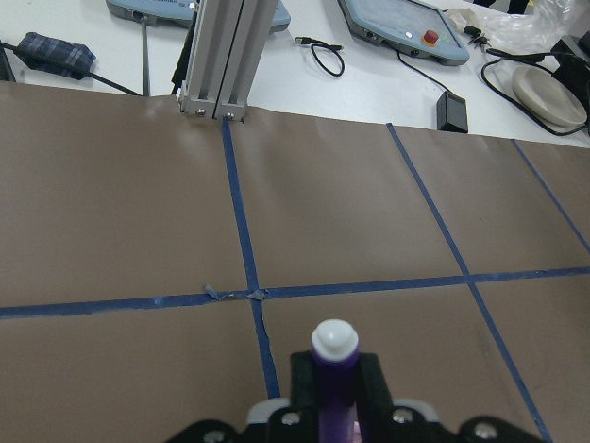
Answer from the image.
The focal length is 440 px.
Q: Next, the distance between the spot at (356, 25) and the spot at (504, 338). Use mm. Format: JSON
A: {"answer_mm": 671}
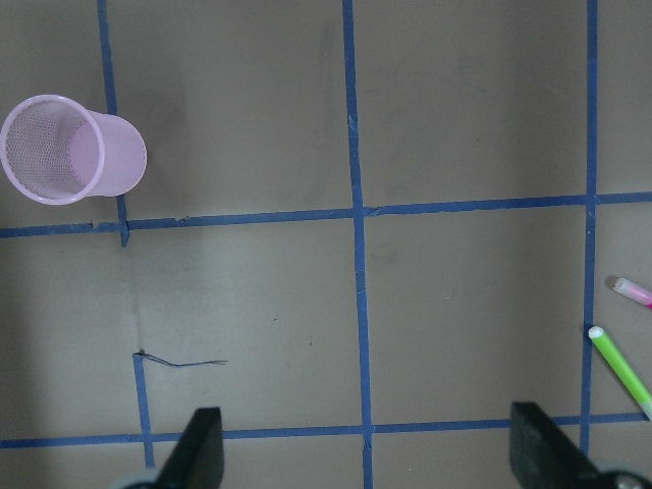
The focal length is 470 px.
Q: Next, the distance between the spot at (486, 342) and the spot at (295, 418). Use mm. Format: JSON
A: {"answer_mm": 224}
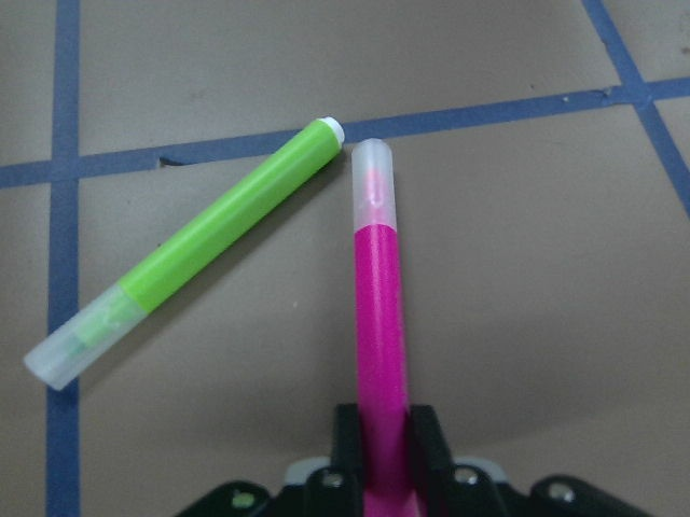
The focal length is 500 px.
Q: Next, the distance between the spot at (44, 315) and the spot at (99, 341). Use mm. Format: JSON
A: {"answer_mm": 31}
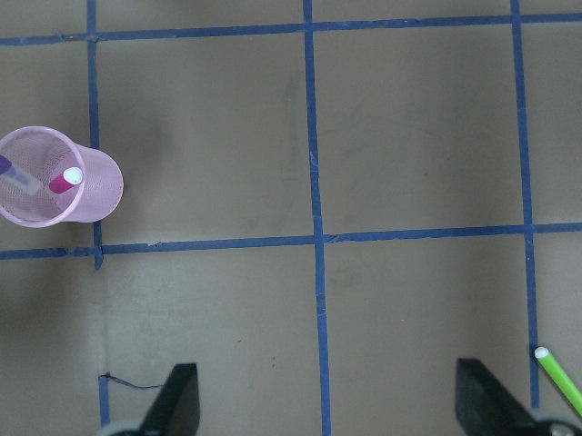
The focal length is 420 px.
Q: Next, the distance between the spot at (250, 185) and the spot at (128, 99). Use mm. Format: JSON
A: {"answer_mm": 167}
